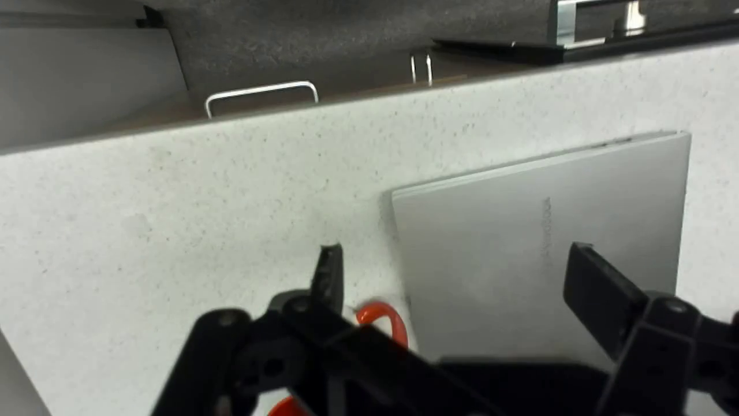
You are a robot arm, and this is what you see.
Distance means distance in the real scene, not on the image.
The spot at pixel 552,364 and the spot at pixel 275,144 sit about 0.251 m from each other.
The distance between the lens and the spot at pixel 63,57 is 0.644 m.
The camera sees the spot at pixel 155,19 at a depth of 1.000 m.
From the camera, the spot at pixel 400,145 is more distant than the spot at pixel 552,364 by 0.220 m.
A straight line from the spot at pixel 21,150 to the spot at pixel 63,57 would be 0.454 m long.
The spot at pixel 21,150 sits 0.296 m from the camera.
